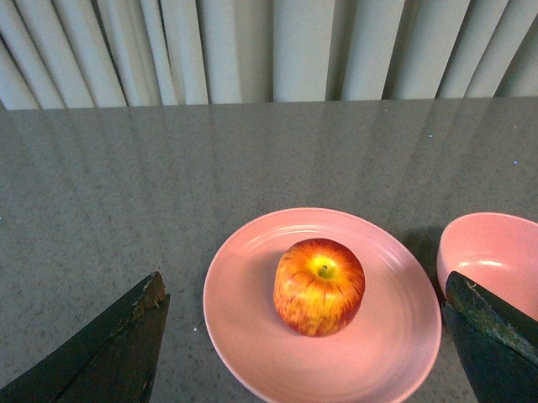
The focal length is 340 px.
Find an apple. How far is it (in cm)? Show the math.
Location: (319, 285)
Endpoints: (319, 238), (319, 336)
Span in the image = 336 − 238 = 98 px
Real span ≈ 7.3 cm
Distance from the camera = focal length × real span / span in the image = 340 × 7.3 / 98 = 25.3 cm
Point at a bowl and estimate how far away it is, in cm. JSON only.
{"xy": [492, 252], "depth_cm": 32.8}
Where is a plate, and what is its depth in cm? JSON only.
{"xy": [244, 327], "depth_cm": 27.6}
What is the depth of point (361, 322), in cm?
28.4
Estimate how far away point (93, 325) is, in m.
0.07
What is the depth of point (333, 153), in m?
0.49
